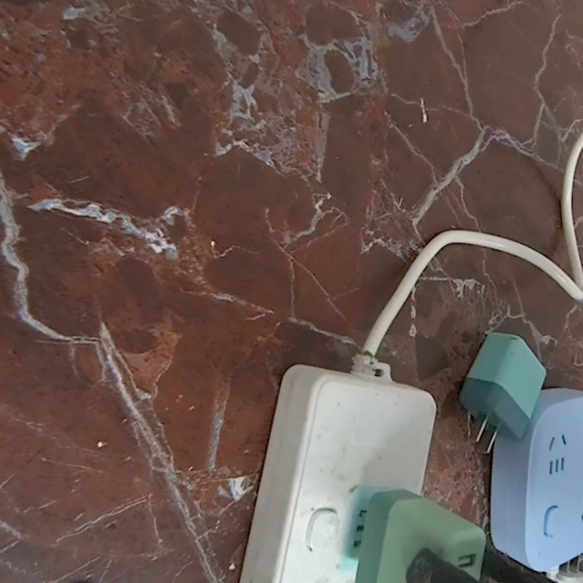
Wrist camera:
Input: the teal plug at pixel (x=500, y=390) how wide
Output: About 45 mm
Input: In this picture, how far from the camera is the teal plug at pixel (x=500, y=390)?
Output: About 348 mm
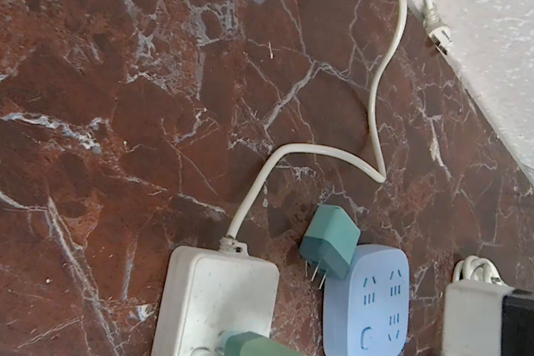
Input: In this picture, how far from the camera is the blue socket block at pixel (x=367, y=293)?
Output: About 384 mm
